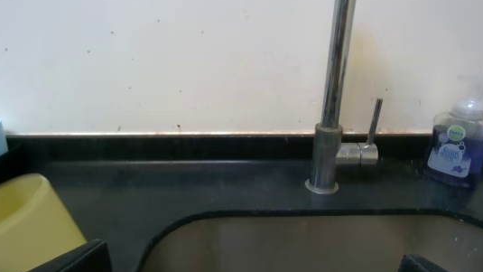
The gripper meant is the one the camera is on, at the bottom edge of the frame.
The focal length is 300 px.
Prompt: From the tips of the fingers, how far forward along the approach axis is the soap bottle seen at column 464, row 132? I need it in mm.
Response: 324 millimeters in the pointing direction.

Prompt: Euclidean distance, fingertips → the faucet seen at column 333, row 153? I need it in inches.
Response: 12.8 inches in a straight line.

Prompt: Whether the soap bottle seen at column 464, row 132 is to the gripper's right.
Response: yes

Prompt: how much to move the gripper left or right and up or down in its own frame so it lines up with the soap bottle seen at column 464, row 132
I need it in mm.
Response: The gripper should go 295 millimeters to the right and 89 millimeters down.

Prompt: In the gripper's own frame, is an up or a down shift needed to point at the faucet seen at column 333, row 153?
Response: In gripper coordinates, pointing straight at the faucet seen at column 333, row 153 requires the gripper to move down.

